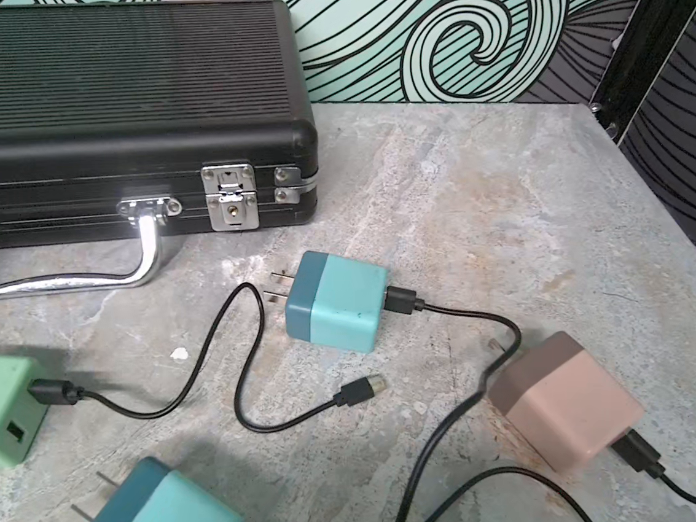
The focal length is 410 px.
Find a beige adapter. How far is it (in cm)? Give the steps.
Location: (555, 393)
Opposite edges: (525, 439), (601, 366)
Span in the image = √((601 − 525)² + (439 − 366)²) = 105 px
Physical span ≈ 4.5 cm
Distance = focal length × physical span / span in the image = 410 × 4.5 / 105 = 17.6 cm
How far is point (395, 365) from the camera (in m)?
0.216
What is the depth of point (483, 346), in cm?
22.4
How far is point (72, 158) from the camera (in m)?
0.216
